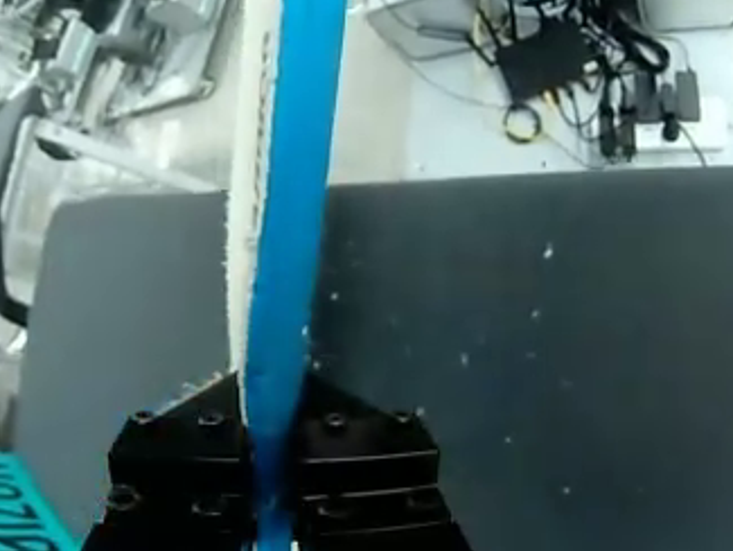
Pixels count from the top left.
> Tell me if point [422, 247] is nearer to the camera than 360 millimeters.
Yes.
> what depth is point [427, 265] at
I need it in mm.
About 251 millimeters.
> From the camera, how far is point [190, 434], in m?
About 0.075 meters.
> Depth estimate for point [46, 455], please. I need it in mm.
About 484 millimeters.
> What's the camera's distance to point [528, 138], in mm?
About 900 millimeters.
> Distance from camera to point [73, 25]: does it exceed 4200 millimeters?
No.
